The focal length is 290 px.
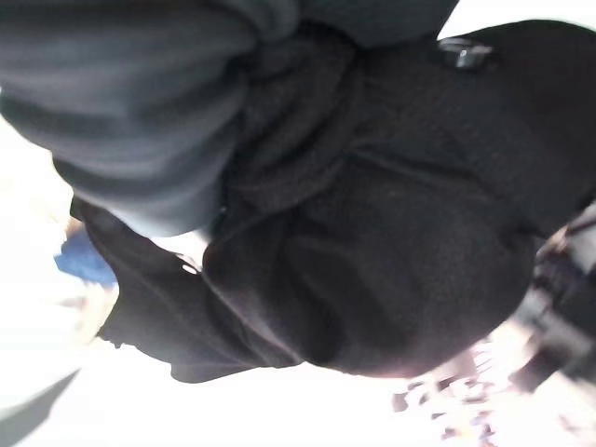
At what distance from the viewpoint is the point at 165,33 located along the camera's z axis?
0.07m

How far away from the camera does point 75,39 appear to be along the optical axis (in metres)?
0.07

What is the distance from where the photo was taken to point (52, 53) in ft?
0.23

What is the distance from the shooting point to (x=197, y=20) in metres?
0.08

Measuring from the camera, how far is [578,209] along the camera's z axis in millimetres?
98

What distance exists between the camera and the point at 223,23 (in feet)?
0.26

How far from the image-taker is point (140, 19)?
0.07 meters

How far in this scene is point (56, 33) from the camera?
6.7cm
